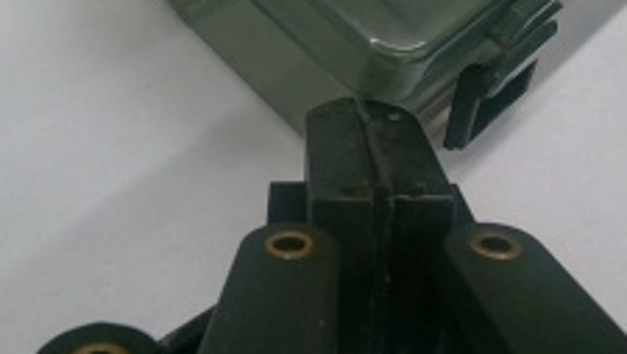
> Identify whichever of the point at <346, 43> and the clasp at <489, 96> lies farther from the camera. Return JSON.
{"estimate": "clasp at <489, 96>"}
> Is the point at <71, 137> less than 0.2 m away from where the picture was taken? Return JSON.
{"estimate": true}
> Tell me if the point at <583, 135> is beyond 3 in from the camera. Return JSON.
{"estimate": true}
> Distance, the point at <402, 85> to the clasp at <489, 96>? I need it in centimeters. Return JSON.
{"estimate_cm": 3.3}
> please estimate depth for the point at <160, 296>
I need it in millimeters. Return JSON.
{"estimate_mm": 116}
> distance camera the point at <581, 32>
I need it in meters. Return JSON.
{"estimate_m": 0.168}
